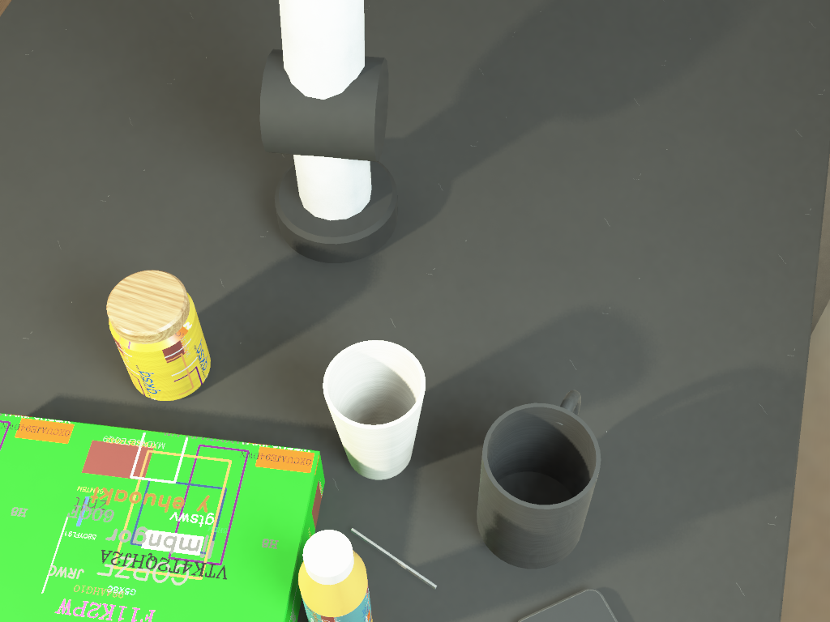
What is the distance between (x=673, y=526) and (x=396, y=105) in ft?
1.55

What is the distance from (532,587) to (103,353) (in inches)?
15.29

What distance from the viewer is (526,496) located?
828mm

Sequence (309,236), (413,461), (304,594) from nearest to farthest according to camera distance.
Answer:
(304,594), (413,461), (309,236)

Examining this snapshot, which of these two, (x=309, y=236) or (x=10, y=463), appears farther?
(x=309, y=236)

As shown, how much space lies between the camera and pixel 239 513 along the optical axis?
77.1 cm

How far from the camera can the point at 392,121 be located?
3.430ft

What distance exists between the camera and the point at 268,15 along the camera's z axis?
1.13m

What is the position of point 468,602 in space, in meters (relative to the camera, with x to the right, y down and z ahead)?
(0.037, 0.205, 0.788)

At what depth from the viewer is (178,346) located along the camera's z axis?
0.82 m

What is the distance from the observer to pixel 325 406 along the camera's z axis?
87.7 cm

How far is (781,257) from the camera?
0.95m

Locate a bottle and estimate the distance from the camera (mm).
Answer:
[334,580], 671 mm

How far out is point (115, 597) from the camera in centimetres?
73.9

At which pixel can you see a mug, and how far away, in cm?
(536, 473), 83.9 cm

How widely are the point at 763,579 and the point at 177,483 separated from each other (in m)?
0.42

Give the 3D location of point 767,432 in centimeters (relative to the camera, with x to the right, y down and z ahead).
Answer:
(27.1, 9.4, 86.0)

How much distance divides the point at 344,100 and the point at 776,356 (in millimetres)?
398

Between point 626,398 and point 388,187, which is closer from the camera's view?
point 626,398
